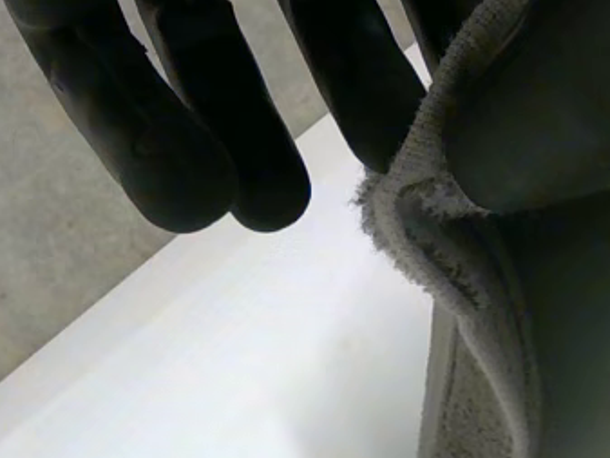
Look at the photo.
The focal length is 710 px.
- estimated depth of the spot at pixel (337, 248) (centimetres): 39
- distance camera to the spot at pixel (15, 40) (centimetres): 60
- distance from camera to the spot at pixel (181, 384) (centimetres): 38
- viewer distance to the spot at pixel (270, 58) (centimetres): 65
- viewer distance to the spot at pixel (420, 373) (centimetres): 25
